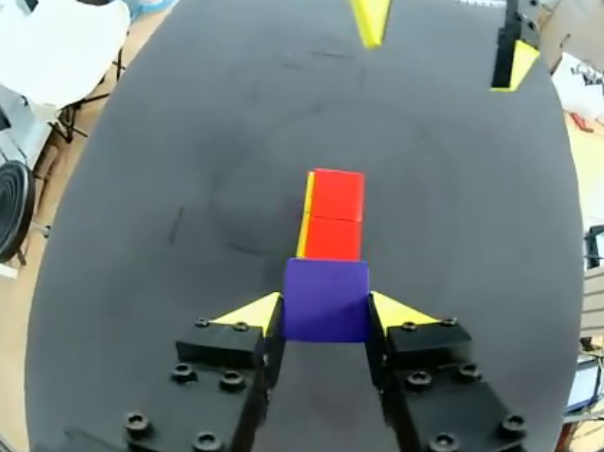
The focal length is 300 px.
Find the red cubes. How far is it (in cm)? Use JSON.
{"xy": [335, 216], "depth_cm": 17.7}
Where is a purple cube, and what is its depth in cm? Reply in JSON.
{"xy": [326, 295], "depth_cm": 10.5}
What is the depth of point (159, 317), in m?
0.245
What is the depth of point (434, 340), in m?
0.070
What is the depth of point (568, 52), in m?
1.320
